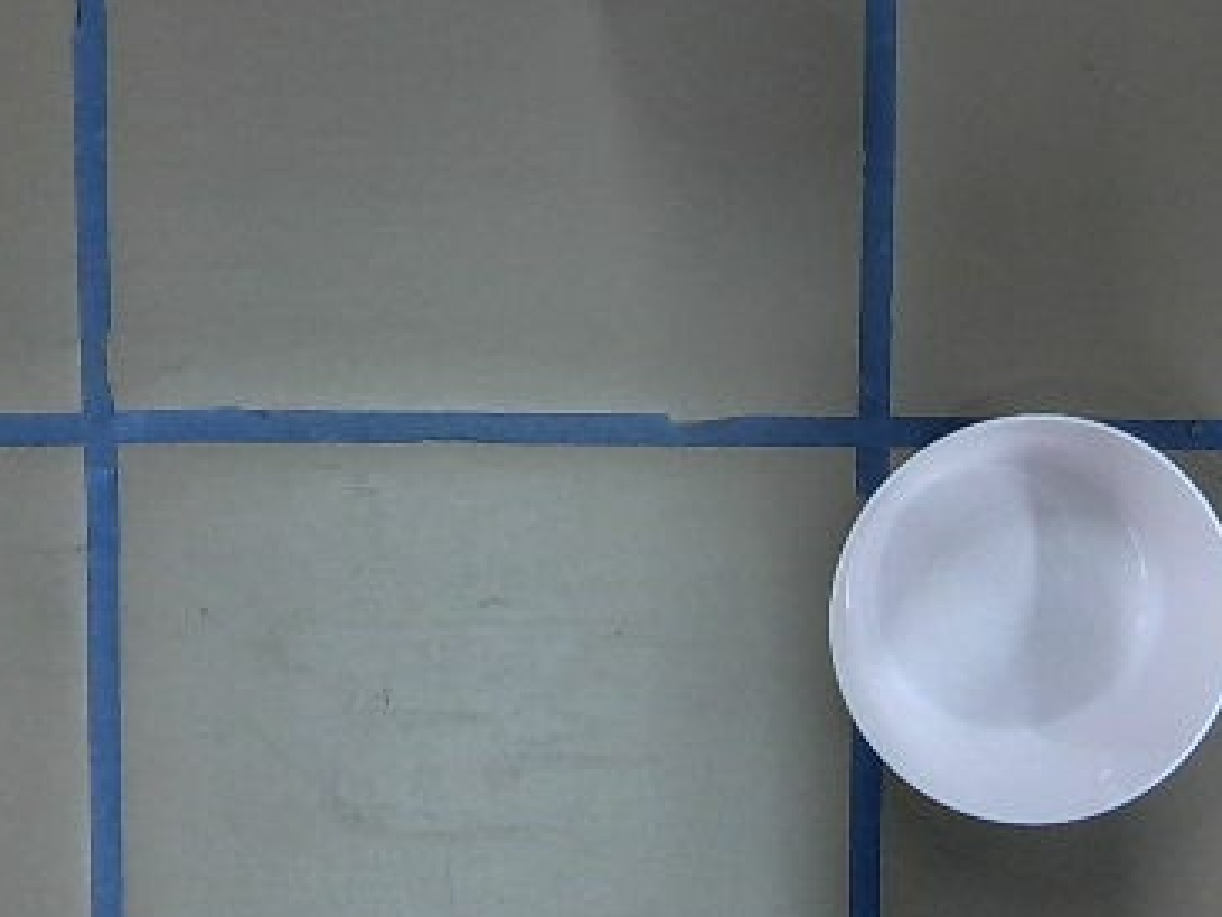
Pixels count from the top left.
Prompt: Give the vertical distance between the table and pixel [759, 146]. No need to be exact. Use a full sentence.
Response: Relative to the table, the height of pixel [759, 146] is 0 cm.

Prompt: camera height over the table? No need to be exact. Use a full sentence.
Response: The camera is 48 cm above the table.

